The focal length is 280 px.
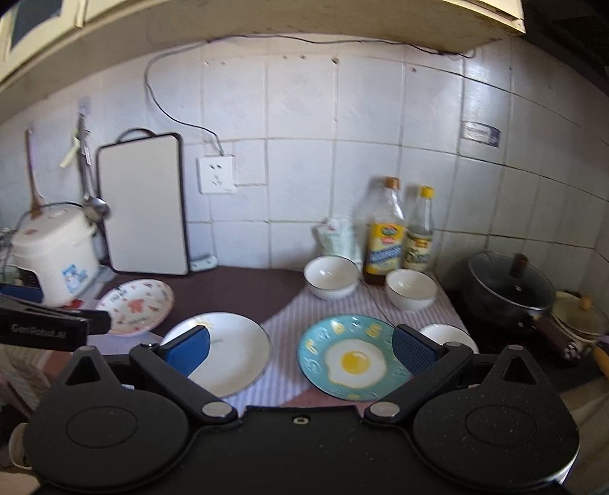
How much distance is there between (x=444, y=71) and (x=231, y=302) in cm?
72.4

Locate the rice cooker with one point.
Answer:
(53, 258)

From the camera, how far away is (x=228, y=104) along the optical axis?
1.759 ft

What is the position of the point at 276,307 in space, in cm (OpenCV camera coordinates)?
(-5.5, 9.0, 60.5)

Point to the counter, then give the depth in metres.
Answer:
(243, 289), 0.655 metres

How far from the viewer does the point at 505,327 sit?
18.98 inches

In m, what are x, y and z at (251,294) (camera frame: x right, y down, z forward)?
(-0.115, 0.065, 0.644)

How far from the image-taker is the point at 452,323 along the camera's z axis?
1.833 ft

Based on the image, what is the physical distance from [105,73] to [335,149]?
0.63 m

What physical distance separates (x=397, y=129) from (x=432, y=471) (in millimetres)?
646

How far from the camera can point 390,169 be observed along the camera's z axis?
1.977ft

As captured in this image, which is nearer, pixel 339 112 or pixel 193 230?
pixel 339 112

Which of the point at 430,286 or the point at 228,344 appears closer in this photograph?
the point at 228,344

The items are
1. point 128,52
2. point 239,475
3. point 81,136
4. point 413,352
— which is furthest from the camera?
point 81,136

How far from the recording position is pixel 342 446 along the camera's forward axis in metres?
0.05

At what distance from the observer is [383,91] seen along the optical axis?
511 millimetres

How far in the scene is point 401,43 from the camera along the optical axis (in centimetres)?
44.3

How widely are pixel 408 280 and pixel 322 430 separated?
62.7 centimetres

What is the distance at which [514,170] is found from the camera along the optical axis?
0.56 metres
